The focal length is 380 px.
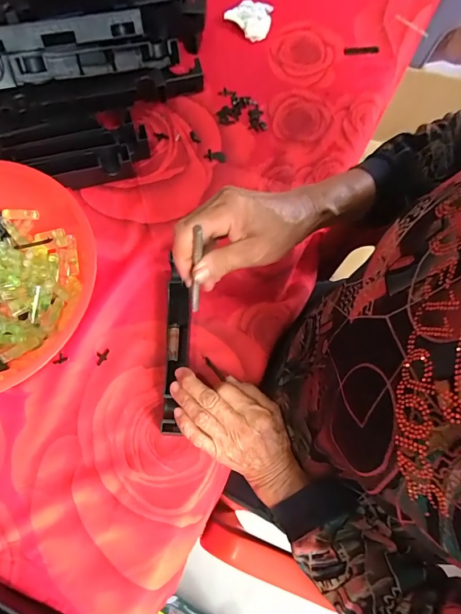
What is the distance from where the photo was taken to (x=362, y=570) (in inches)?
10.95

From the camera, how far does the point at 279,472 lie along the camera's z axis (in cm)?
35.0

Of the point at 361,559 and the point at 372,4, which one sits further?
the point at 372,4

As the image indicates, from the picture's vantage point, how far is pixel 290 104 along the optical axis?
1.882 ft

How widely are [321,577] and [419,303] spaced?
24.9 cm

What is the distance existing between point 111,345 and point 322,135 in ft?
1.255

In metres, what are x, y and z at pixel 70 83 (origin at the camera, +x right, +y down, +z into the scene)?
(-0.189, -0.247, 0.481)

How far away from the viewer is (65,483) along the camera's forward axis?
334 mm

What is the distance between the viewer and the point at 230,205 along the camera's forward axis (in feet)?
1.019

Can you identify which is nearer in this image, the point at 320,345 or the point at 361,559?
the point at 361,559

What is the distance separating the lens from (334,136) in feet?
1.811

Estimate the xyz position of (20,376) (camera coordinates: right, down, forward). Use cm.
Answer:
(-18.6, 6.4, 30.9)

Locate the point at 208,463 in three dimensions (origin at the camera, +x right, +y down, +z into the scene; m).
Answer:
(-0.024, 0.161, 0.353)

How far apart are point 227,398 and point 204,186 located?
276mm

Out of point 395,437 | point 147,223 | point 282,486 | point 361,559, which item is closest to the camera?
point 395,437

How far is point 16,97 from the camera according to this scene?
481 millimetres

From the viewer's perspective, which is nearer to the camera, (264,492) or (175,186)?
(264,492)

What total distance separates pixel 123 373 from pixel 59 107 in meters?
0.334

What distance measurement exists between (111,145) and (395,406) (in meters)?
0.434

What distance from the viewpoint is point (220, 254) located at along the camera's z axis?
323mm

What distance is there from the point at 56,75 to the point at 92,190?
13.1 centimetres

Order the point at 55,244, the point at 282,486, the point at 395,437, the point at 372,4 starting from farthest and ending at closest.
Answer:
1. the point at 372,4
2. the point at 55,244
3. the point at 282,486
4. the point at 395,437

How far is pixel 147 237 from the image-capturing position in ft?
1.486
